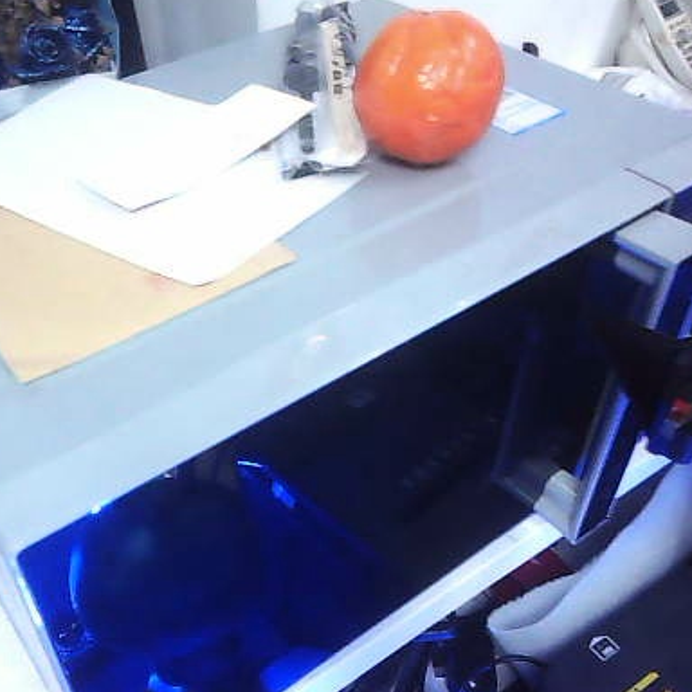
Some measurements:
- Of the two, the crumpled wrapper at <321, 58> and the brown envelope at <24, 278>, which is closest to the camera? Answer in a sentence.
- The nearer one is the brown envelope.
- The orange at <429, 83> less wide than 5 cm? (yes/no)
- No.
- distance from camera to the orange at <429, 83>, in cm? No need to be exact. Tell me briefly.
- Approximately 40 cm.
